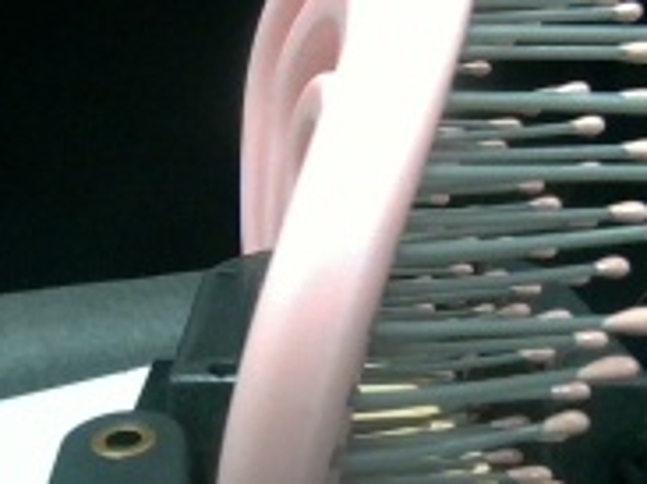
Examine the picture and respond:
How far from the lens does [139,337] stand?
141.2 centimetres

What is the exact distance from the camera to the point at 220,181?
4.852 feet

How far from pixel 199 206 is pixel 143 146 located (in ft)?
0.613

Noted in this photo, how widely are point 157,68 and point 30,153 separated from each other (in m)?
0.250

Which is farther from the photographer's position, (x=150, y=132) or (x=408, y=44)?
(x=150, y=132)

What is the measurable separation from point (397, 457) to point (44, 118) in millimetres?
1254

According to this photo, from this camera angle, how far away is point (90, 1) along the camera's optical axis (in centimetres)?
115.4

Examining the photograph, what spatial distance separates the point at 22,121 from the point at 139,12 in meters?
0.252

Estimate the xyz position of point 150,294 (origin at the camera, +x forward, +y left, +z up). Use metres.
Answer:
(1.523, 0.346, -0.107)

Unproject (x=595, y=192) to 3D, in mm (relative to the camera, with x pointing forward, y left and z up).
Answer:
(1461, -509, 91)

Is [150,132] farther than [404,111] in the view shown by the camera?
Yes

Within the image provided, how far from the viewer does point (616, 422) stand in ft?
0.253

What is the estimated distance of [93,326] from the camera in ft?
4.637

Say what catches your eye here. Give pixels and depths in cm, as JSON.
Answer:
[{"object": "brush", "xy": [348, 294], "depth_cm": 5.8}]

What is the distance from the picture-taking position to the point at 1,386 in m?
1.258

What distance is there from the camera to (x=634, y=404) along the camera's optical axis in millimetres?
77

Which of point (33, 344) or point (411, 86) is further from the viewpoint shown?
point (33, 344)

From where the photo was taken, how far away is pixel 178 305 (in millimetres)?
1511
